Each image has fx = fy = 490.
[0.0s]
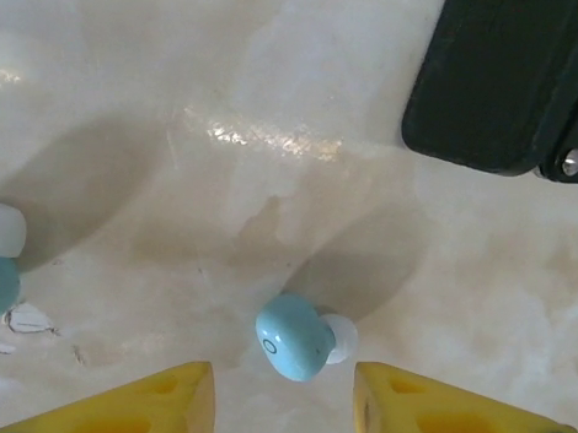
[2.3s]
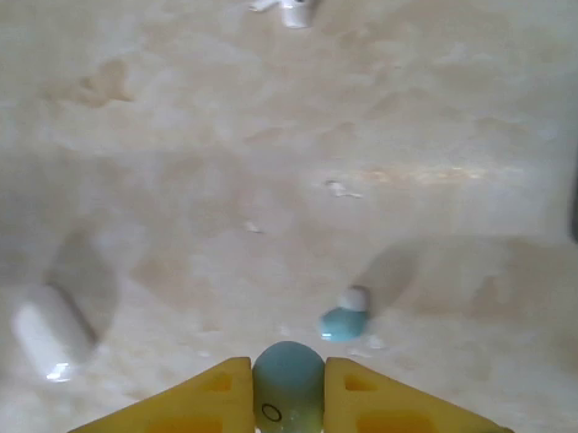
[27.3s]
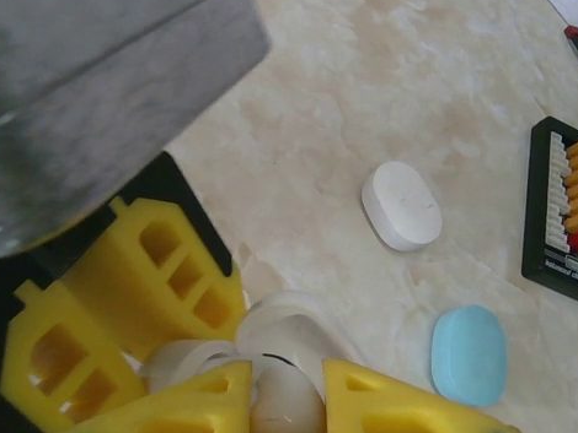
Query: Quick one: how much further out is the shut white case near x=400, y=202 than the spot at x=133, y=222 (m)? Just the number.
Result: 0.205
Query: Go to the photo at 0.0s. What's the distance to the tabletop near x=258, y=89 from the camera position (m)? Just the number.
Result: 0.107
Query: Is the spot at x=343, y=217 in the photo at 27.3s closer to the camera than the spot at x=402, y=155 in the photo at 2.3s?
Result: no
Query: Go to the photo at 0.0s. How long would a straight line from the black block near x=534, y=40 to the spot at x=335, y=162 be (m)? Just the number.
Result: 0.049
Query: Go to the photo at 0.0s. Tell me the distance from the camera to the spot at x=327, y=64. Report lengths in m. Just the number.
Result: 0.111
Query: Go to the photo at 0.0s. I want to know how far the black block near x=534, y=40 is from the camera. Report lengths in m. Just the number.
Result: 0.095
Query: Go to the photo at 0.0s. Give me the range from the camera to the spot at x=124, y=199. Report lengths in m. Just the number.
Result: 0.104
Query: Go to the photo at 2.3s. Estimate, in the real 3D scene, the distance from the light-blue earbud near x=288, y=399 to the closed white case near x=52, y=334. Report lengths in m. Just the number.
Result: 0.262
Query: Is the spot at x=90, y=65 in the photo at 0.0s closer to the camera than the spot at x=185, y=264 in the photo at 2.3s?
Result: yes
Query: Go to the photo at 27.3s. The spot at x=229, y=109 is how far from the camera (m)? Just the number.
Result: 0.327
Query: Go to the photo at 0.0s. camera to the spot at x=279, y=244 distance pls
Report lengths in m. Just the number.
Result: 0.118
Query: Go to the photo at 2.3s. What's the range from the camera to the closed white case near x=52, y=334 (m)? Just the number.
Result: 0.299
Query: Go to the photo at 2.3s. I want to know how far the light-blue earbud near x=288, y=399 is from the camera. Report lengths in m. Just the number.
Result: 0.087
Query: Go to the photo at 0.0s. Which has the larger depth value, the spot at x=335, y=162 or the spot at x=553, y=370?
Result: spot at x=553, y=370
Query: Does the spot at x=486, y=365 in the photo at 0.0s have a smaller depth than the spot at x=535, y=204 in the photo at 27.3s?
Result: yes
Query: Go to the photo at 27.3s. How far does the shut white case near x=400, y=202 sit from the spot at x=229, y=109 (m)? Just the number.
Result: 0.130
